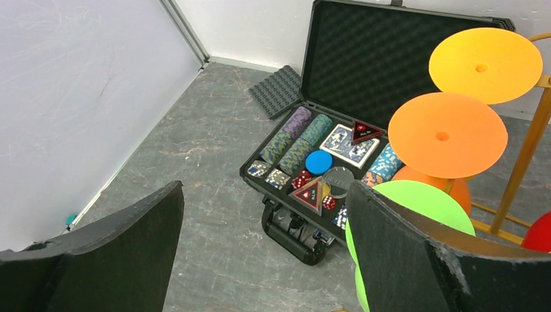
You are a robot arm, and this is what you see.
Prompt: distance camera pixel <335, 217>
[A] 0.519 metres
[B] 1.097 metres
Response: [A]

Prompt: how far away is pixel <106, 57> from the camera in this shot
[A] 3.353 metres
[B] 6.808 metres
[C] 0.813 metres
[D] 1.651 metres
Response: [C]

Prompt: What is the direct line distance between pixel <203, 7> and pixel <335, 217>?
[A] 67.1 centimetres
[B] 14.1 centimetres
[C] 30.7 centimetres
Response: [A]

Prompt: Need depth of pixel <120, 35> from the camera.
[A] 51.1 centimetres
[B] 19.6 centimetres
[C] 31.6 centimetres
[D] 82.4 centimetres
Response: [D]

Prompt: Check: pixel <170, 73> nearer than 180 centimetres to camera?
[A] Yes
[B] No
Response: [A]

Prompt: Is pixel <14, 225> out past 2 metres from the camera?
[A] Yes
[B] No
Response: [B]

